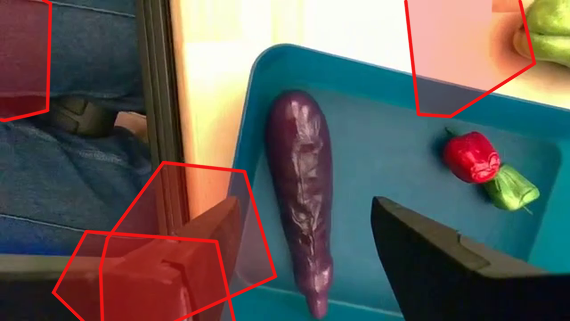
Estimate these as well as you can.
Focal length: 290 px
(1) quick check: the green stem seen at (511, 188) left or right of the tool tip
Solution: right
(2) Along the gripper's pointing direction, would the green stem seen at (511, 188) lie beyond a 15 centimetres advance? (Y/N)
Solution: N
